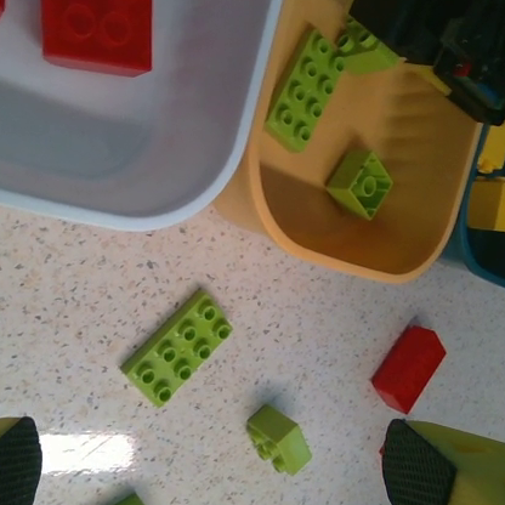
Would the large light green lego @ 189,336 have to move rightward in the image to sit directly above or below the red lego @ 96,22? Answer: No.
The red lego @ 96,22 would end up on which side, right or left, if the picture were turned through 360°? Answer: Left.
